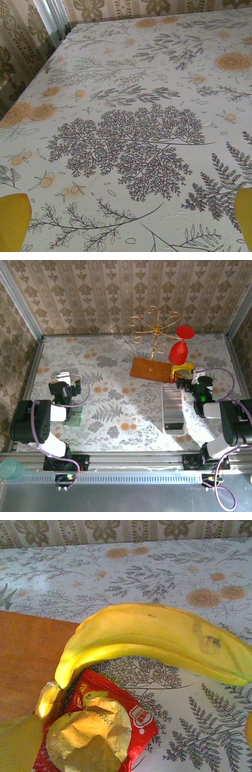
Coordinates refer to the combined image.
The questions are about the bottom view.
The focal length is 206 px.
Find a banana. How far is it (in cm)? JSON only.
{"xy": [155, 638], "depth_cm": 15.9}
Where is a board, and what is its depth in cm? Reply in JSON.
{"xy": [8, 667], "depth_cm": 18.8}
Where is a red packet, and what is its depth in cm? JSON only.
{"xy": [139, 717], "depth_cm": 14.8}
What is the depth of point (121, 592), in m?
0.280
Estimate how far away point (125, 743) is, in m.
0.137
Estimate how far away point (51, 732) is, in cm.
13.1
